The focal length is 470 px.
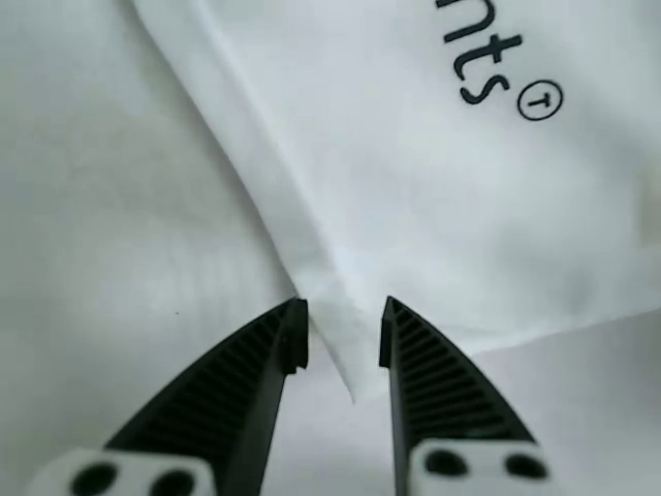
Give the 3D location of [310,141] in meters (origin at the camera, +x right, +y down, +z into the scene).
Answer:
(-0.006, -0.034, 0.151)

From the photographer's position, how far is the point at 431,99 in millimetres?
149

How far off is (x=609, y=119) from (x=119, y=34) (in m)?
0.152

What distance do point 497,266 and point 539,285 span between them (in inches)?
0.70

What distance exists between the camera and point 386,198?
6.09 inches

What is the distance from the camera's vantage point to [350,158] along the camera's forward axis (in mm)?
152

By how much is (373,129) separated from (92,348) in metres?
0.133

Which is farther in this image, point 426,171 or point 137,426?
point 426,171

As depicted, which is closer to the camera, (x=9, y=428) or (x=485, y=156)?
(x=485, y=156)

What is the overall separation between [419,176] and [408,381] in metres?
0.075

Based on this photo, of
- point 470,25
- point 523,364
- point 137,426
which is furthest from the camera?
point 523,364

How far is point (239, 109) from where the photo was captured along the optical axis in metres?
0.146

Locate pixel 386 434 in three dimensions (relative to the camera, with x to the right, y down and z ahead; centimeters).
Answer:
(2.4, 7.8, 19.5)

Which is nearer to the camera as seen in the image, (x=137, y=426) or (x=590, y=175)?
(x=137, y=426)

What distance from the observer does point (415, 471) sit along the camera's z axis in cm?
7.4

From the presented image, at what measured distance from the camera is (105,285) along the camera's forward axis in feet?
0.553

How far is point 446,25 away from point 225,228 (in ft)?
0.312

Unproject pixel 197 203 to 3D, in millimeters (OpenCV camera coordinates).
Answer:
(-44, -14, 156)

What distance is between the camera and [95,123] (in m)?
0.146

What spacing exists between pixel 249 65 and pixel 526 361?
0.145 m

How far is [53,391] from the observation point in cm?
18.8

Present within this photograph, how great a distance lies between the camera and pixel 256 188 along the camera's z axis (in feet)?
0.492

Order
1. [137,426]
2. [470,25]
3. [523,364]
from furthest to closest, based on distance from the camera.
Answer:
[523,364], [470,25], [137,426]
